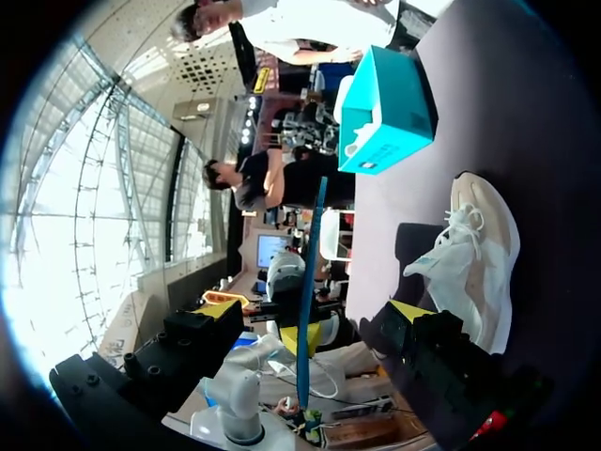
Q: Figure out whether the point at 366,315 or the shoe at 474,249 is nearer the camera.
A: the shoe at 474,249
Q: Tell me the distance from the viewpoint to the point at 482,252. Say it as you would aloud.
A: seven inches
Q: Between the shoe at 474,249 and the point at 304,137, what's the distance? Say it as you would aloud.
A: one hundred ninety-six inches
